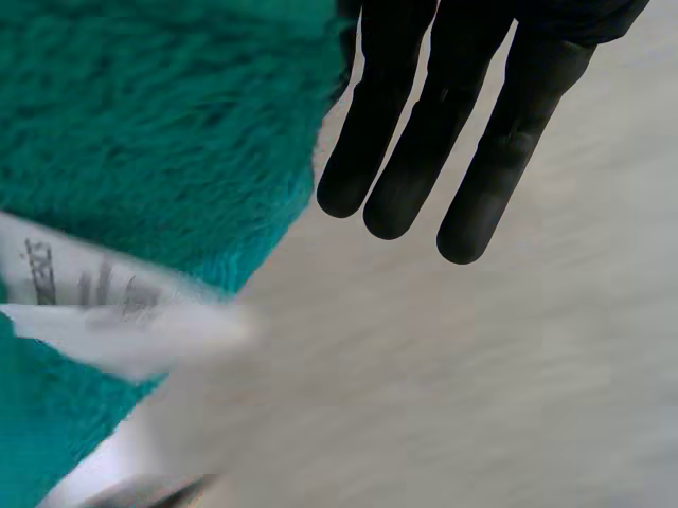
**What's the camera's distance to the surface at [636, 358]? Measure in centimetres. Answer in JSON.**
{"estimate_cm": 52.2}

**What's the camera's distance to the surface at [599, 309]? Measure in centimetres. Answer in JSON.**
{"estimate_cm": 52.6}

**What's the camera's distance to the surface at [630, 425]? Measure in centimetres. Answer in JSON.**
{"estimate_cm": 52.0}

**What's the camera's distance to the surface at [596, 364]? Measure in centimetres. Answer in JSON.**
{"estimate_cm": 52.4}

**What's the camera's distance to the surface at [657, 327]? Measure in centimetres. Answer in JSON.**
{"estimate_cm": 52.3}

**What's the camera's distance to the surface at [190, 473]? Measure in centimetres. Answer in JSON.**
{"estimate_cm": 53.7}

